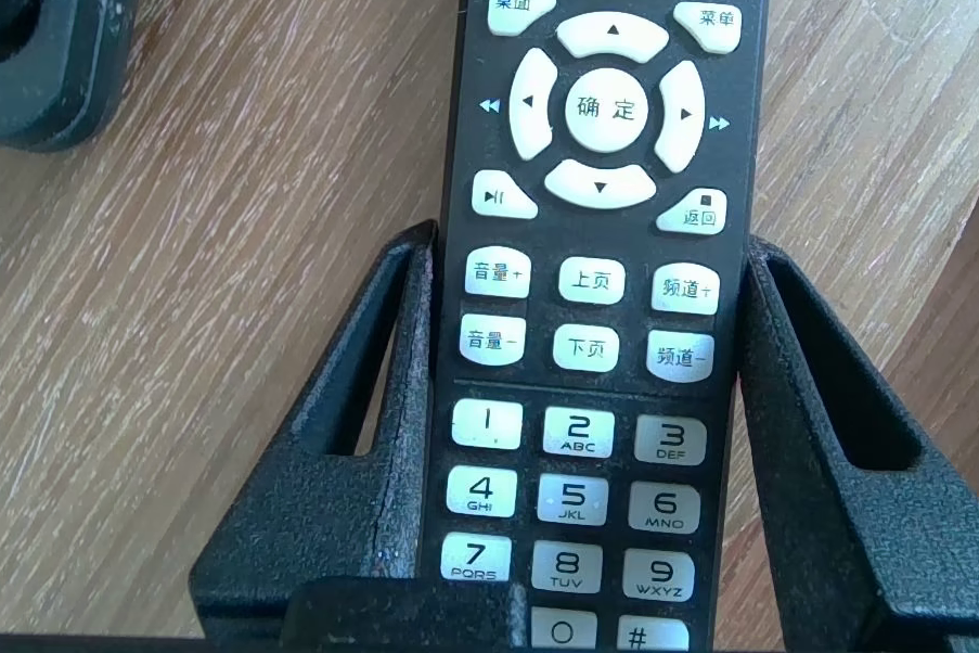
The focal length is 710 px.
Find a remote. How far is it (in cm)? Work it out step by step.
Pixel: (596, 197)
Edge pixels: (440, 241), (743, 267)
Size in the image = sqrt((743 - 440)^2 + (267 - 241)^2) = 304 px
Real size ≈ 4.3 cm
Distance = focal length * real size / size in the image = 710 * 4.3 / 304 = 10.0 cm
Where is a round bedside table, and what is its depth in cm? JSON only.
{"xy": [158, 329], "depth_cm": 14.3}
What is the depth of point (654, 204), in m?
0.098
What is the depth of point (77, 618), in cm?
14.5
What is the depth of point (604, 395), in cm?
10.0
